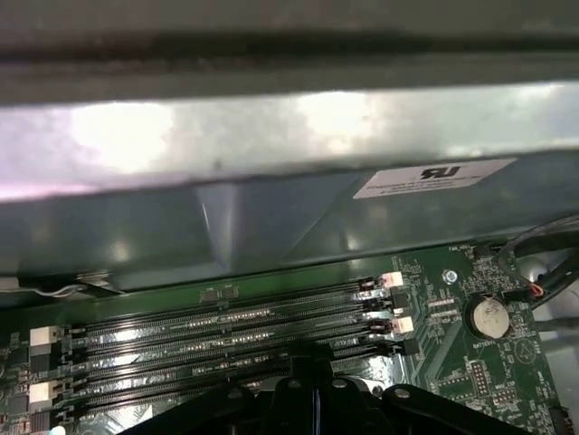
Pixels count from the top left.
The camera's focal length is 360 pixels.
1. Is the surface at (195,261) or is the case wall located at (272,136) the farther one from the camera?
The surface at (195,261) lies farther out.
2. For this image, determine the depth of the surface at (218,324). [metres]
I'd estimate 0.165 metres.
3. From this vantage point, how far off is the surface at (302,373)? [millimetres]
124 millimetres.
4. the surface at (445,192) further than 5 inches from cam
Nope.
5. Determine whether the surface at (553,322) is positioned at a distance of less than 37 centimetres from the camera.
Yep.
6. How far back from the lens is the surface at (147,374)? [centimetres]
Somewhere near 15.5 centimetres.
